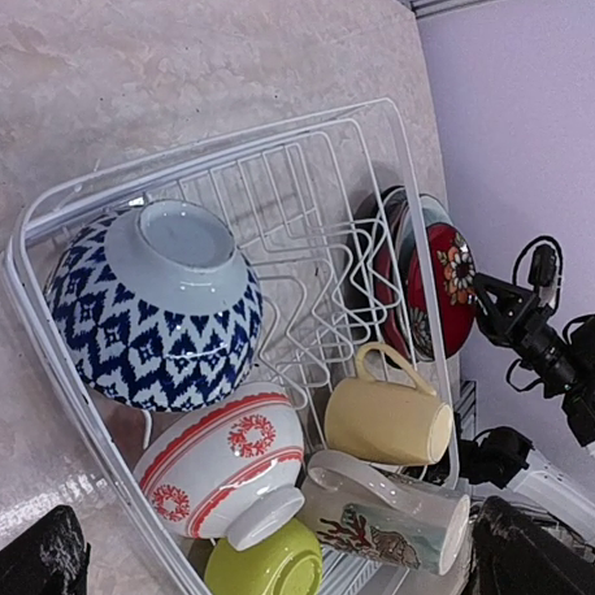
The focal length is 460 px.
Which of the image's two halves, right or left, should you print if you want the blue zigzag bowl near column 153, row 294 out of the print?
right
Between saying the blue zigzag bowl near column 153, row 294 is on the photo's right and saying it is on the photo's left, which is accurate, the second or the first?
the second
